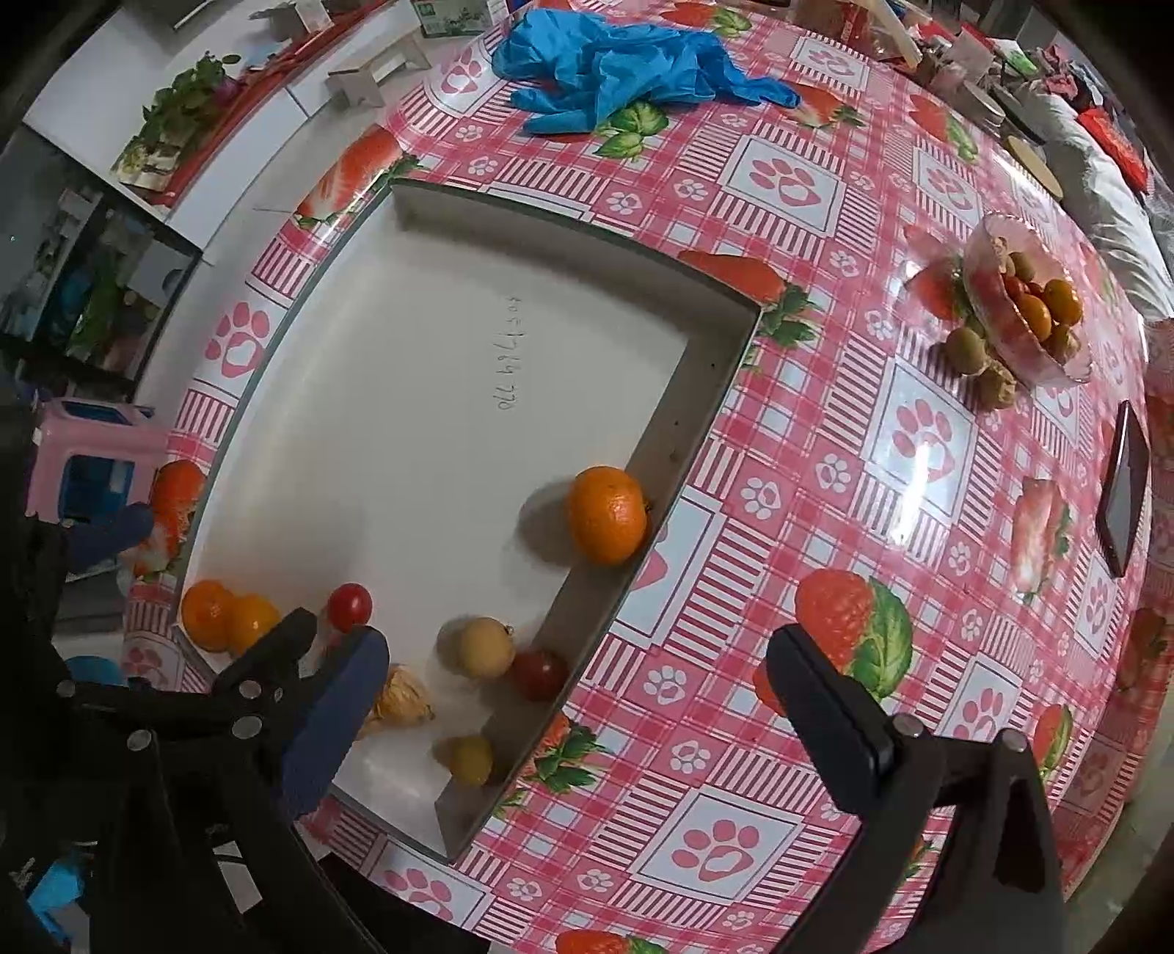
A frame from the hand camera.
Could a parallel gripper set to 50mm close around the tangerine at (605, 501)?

yes

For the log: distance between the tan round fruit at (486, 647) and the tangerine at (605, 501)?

approx. 76mm

